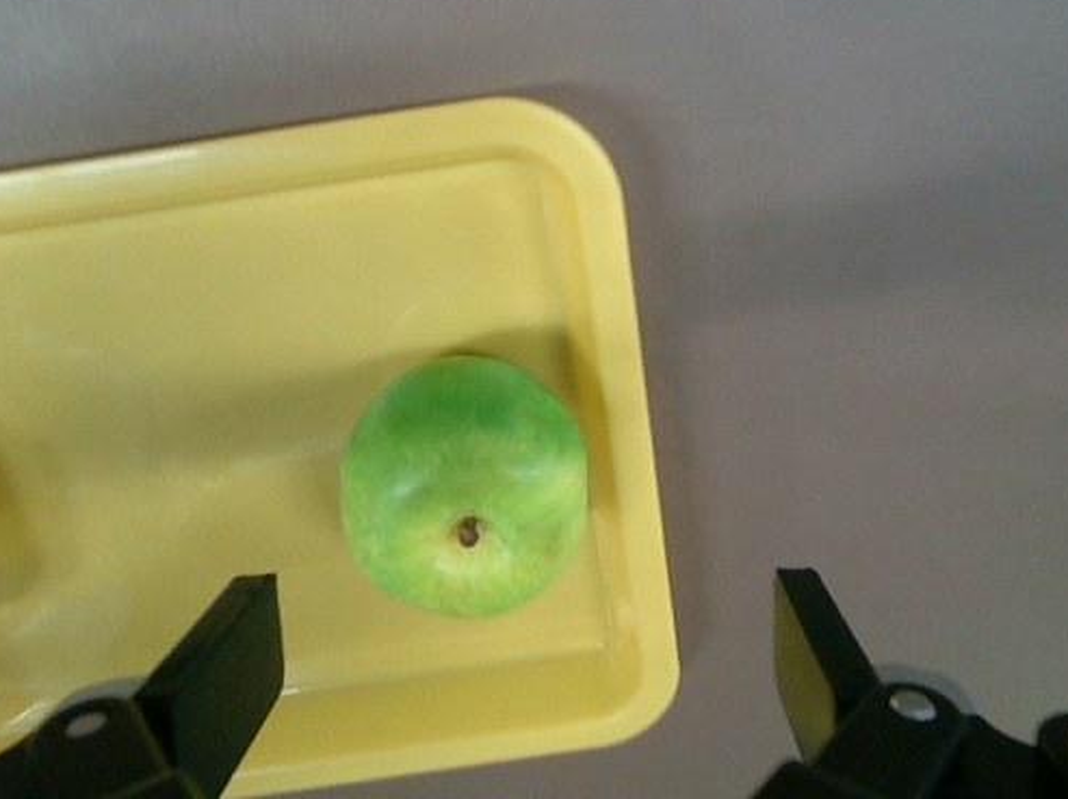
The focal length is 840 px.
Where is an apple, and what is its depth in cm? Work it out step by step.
Pixel: (464, 486)
Edge pixels: (464, 356), (464, 616)
Span in pixels = 616 - 356 = 260 px
Actual span ≈ 8.3 cm
Distance from the camera = focal length * actual span / span in pixels = 840 * 8.3 / 260 = 26.8 cm
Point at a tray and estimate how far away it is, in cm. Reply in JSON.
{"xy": [211, 302], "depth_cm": 28.7}
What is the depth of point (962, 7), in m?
0.270
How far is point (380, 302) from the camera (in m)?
0.292
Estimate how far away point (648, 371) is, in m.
0.313
